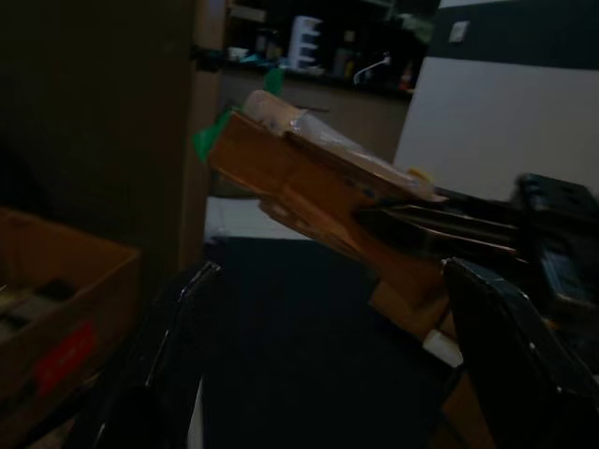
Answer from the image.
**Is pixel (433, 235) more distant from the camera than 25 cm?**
No

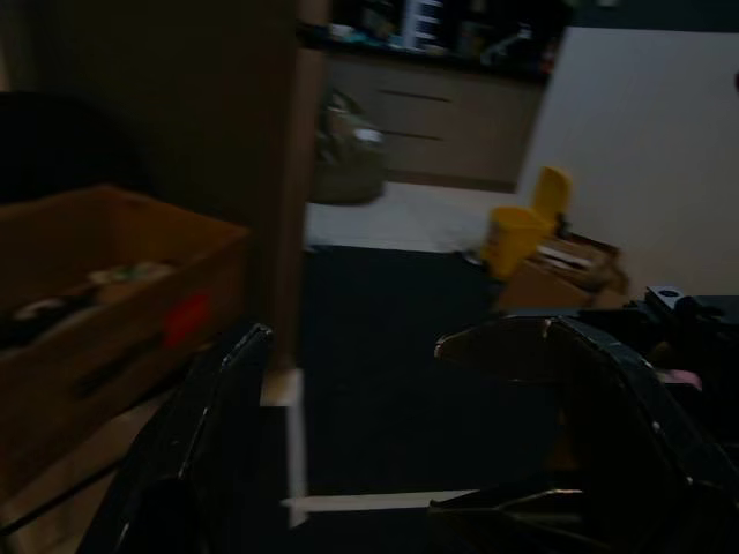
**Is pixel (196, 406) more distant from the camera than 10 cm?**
No

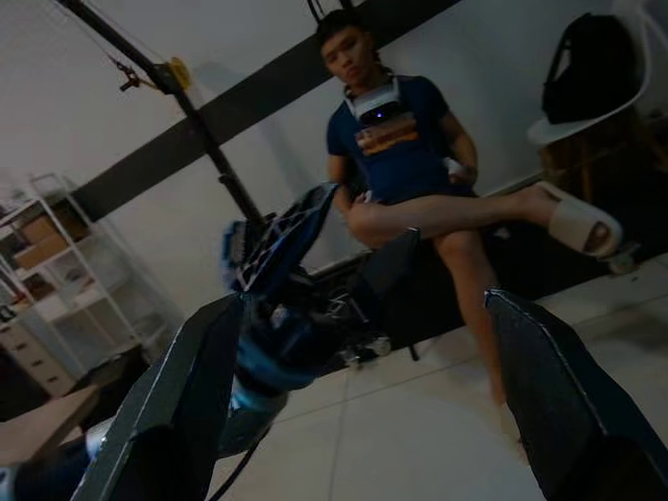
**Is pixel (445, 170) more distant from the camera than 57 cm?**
Yes

